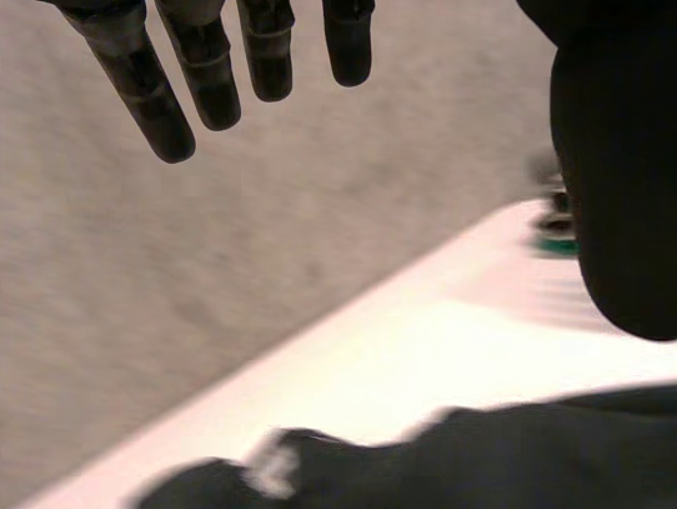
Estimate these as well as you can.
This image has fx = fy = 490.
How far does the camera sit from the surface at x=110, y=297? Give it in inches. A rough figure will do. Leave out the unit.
24
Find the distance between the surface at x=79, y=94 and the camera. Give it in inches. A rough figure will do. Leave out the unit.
23
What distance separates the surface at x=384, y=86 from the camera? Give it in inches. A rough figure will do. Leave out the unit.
32
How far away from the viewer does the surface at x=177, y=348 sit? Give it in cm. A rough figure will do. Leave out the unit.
65
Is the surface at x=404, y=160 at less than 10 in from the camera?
no
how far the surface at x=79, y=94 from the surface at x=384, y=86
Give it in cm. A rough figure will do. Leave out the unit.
44
